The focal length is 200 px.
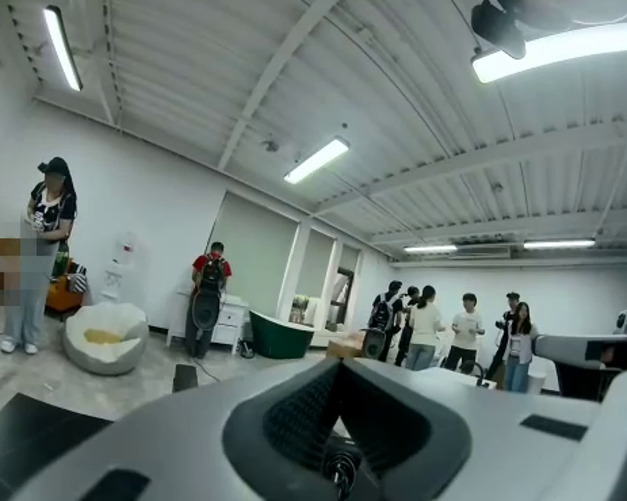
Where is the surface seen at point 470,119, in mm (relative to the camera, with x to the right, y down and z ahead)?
(1350, -1193, 1328)

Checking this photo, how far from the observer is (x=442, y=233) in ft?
10.835

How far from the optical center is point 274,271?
371.0 cm

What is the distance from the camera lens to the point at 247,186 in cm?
343.0

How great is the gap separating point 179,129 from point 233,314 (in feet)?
8.779

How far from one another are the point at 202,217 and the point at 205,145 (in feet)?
3.510

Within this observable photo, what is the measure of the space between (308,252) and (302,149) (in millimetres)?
2140

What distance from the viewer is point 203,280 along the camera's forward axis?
2250 mm

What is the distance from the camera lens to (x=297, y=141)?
7.637ft

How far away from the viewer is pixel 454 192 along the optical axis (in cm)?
237.6

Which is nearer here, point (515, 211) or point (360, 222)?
point (515, 211)

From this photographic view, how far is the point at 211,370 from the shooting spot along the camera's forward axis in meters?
1.977

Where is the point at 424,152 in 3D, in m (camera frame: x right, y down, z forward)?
(1.186, -1.096, 1.920)

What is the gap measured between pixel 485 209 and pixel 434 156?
4.553ft

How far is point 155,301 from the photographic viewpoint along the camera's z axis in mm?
2526

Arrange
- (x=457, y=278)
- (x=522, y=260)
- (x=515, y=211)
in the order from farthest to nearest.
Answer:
(x=457, y=278) → (x=522, y=260) → (x=515, y=211)

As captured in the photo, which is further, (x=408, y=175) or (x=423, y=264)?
(x=423, y=264)

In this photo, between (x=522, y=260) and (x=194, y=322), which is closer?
(x=194, y=322)

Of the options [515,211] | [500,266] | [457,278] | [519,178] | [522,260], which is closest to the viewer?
[519,178]

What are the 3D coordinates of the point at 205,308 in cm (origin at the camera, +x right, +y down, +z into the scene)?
(-127.0, 65.4, 220.9)

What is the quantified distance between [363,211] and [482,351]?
3.875 meters

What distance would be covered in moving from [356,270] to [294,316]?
1.839m

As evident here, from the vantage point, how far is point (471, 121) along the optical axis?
1.333m
